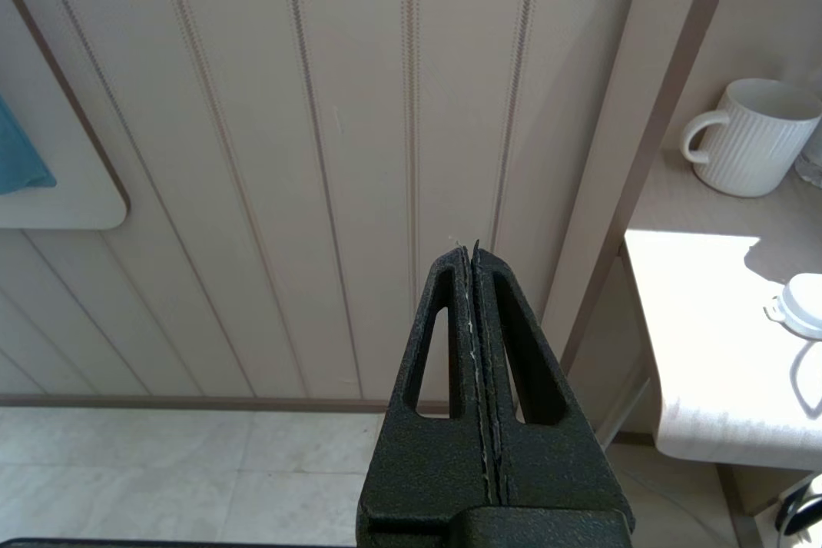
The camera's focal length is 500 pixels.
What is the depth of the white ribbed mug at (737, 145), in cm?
50.8
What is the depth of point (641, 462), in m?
1.100
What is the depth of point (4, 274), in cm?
85.3
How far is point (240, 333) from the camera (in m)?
0.937
